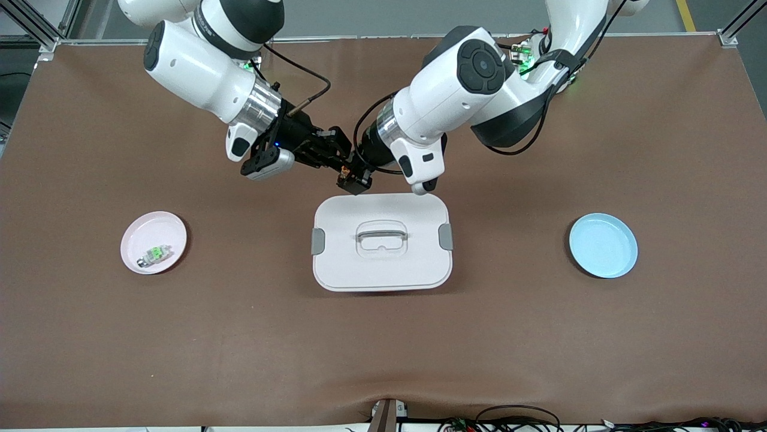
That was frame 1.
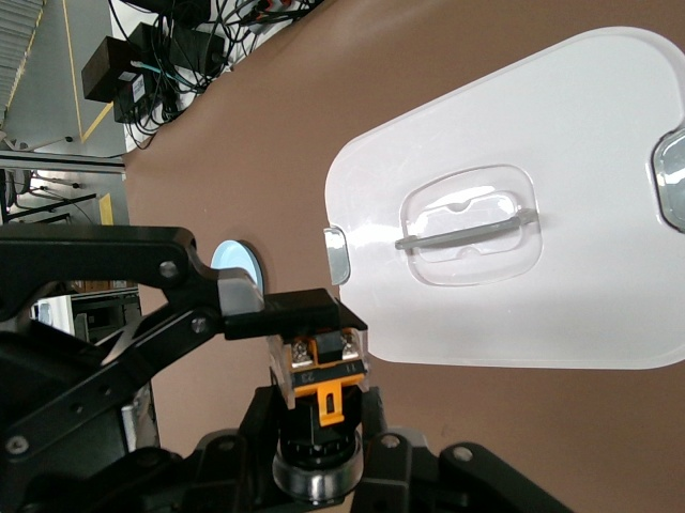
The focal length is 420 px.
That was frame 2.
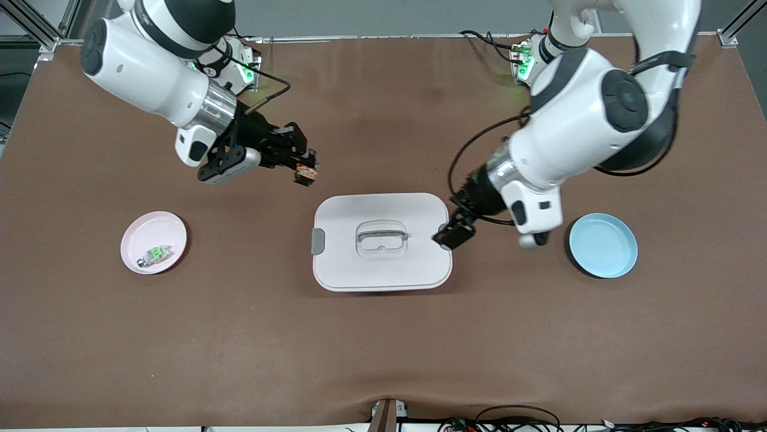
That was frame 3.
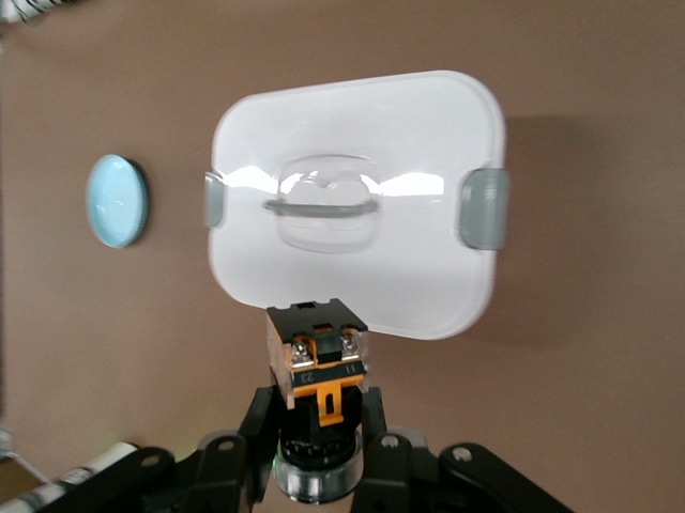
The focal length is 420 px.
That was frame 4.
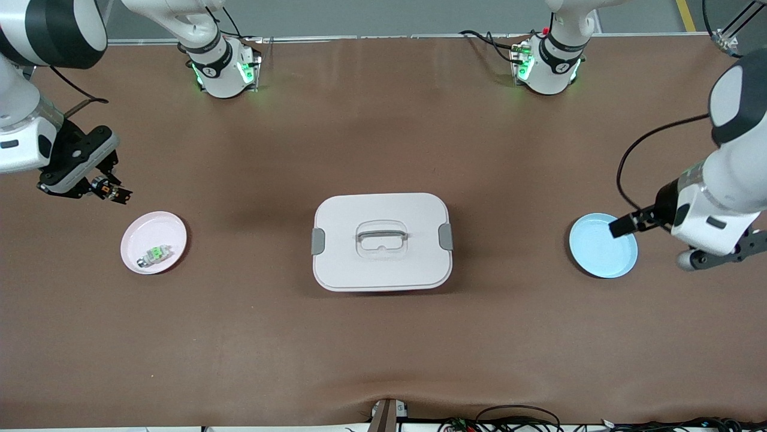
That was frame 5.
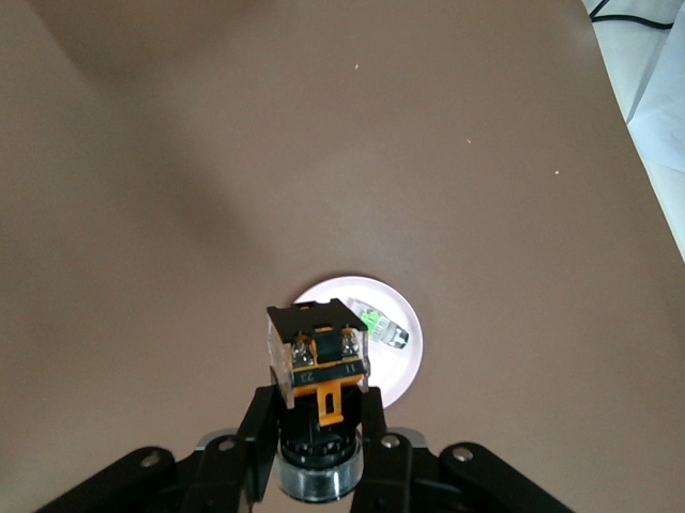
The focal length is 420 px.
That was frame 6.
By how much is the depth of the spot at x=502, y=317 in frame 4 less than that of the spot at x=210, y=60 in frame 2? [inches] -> 15 in
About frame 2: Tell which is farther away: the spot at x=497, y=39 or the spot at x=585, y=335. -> The spot at x=497, y=39
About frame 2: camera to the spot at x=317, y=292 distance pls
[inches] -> 6 in
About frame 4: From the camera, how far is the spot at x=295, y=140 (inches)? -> 17 in
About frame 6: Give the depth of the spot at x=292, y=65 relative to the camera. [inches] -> 19 in
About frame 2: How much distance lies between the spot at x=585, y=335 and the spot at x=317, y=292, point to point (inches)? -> 9 in
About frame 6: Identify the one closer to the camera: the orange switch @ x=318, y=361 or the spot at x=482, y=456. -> The spot at x=482, y=456
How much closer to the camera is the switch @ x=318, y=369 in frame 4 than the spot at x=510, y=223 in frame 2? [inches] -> 8 in
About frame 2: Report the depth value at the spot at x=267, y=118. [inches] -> 30 in
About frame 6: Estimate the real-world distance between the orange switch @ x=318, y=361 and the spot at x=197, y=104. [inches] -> 17 in
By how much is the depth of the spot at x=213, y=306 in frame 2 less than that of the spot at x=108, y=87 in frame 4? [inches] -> 28 in
